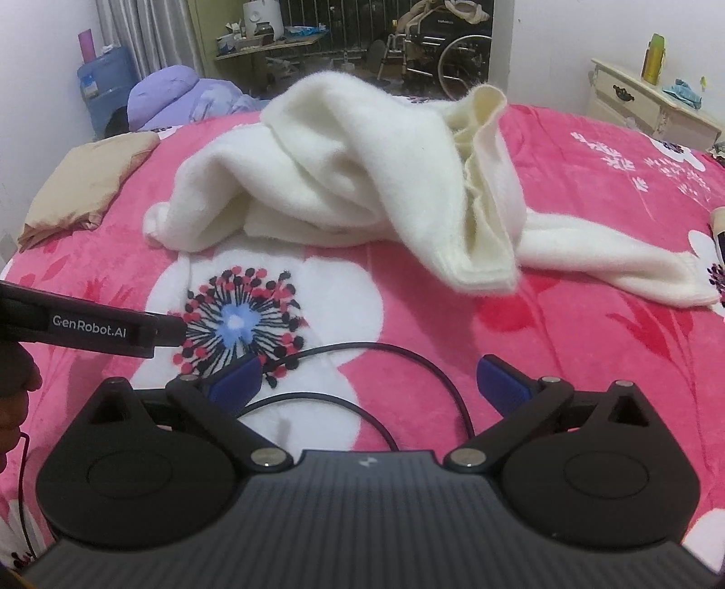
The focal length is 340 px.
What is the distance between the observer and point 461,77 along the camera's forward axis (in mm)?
1565

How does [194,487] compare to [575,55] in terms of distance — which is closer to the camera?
[194,487]

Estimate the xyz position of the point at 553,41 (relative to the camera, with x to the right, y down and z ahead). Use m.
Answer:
(0.793, -1.094, 0.993)

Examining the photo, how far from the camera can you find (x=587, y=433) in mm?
59

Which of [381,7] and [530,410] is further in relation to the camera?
[381,7]

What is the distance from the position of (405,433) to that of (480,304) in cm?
9.5

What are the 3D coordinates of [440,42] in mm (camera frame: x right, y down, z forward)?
(385, -1383, 1447)

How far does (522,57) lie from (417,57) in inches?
28.08

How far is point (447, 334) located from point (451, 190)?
0.268ft

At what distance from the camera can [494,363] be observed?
11.1 cm

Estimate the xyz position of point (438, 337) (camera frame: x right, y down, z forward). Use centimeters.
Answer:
(3.9, 2.5, 19.1)

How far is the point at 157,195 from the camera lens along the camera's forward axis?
12.73 inches

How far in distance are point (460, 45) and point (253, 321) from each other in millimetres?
1895

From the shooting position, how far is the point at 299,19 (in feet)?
7.012

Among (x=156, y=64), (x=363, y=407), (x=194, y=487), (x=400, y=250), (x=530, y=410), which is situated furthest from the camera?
(x=156, y=64)

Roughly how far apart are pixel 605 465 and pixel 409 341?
144 millimetres

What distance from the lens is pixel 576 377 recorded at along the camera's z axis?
0.166 metres

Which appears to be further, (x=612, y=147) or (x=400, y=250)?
(x=612, y=147)

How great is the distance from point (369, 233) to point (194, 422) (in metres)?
0.187

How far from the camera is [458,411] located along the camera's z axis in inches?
6.33

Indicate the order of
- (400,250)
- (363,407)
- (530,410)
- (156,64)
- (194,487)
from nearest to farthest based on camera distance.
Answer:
(194,487) < (530,410) < (363,407) < (400,250) < (156,64)

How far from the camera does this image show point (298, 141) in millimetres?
201

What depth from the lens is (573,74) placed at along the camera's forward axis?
3.531ft
